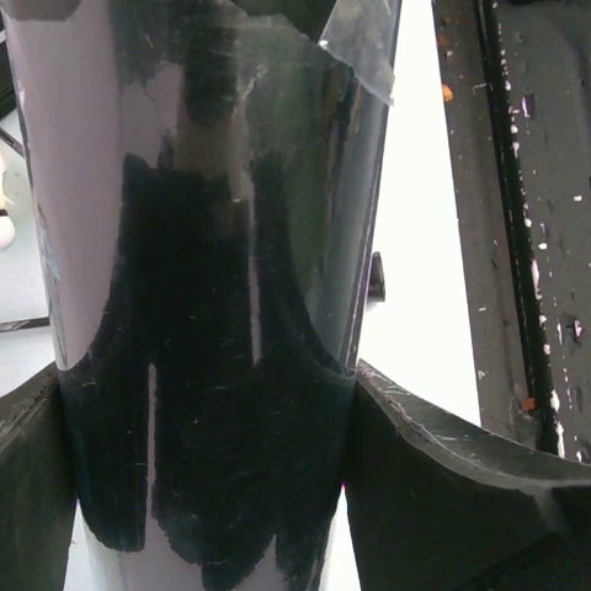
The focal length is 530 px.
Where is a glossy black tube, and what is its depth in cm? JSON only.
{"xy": [202, 126], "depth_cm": 6.9}
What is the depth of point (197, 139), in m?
0.070
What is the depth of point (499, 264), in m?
0.338
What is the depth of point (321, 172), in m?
0.076
